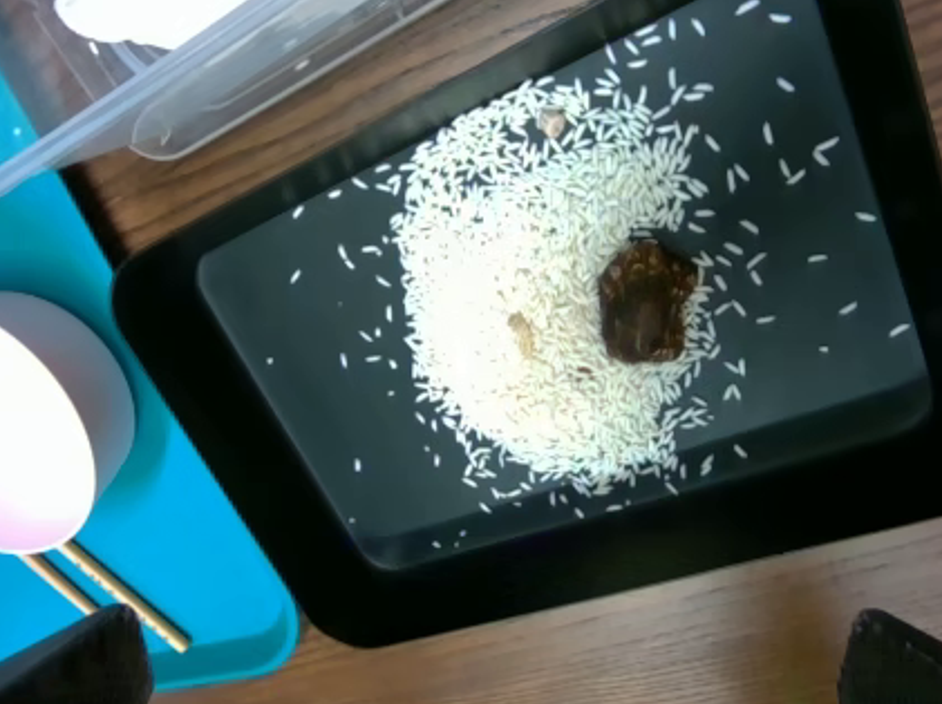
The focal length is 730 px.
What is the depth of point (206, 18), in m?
0.24
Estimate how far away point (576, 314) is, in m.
0.27
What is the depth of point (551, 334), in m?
0.27
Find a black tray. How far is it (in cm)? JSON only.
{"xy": [867, 425], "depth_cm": 26.6}
